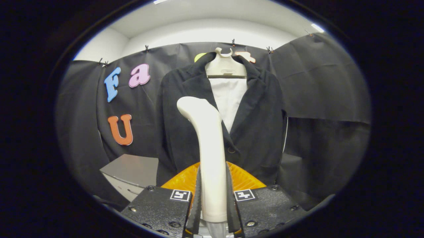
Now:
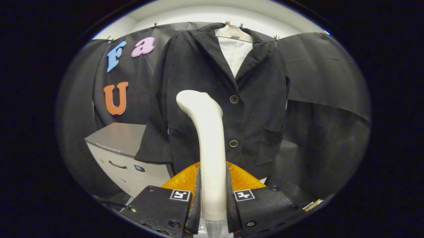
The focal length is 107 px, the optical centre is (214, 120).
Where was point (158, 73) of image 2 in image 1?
[159, 124]
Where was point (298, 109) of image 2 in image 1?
[299, 124]
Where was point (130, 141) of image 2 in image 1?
[144, 173]
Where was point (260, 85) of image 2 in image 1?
[255, 130]
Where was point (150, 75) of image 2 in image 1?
[151, 108]
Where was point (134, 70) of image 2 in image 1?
[134, 102]
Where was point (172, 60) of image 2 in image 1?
[170, 115]
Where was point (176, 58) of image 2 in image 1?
[172, 112]
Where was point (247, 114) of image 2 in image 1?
[245, 159]
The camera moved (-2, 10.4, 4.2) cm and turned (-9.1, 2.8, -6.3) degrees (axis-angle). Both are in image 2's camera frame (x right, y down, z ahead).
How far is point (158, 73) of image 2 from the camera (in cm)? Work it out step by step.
Same point in image 1: (159, 124)
Lens distortion: too large to triangulate
Depth by eye ≈ 24.5 cm
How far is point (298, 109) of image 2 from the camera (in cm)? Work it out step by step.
Same point in image 1: (299, 124)
Lens distortion: too large to triangulate
Depth by eye ≈ 66.7 cm
